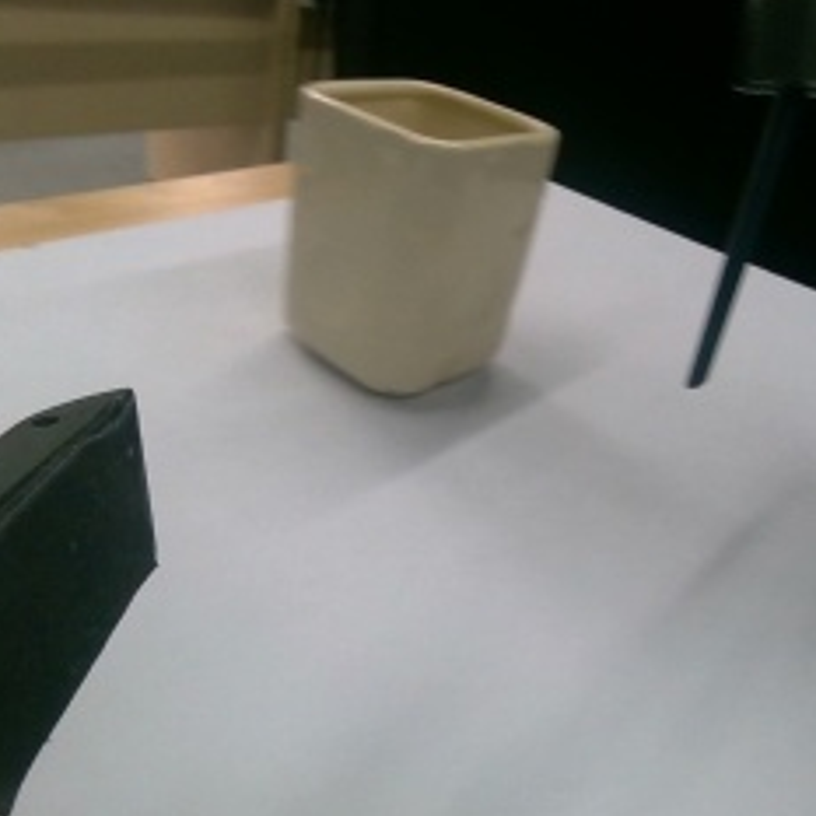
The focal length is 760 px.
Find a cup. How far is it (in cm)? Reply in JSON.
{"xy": [418, 159], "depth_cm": 26.0}
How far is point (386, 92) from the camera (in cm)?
32.3
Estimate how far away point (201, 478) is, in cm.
26.1
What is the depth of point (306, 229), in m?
0.30
